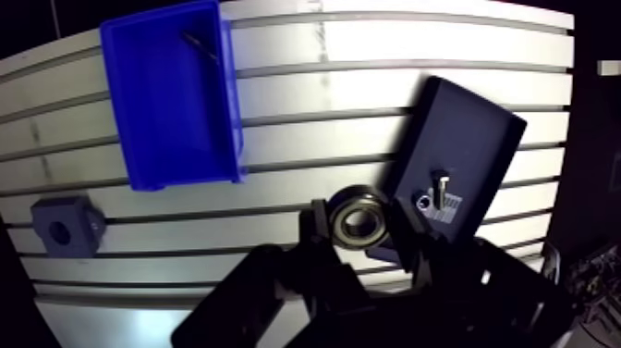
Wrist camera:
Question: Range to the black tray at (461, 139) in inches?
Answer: 14.4 inches

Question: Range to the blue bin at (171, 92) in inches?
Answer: 13.1 inches

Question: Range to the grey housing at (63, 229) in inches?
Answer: 14.9 inches

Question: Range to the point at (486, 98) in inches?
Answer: 13.9 inches

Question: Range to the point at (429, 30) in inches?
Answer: 12.7 inches

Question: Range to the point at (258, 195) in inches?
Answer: 15.1 inches

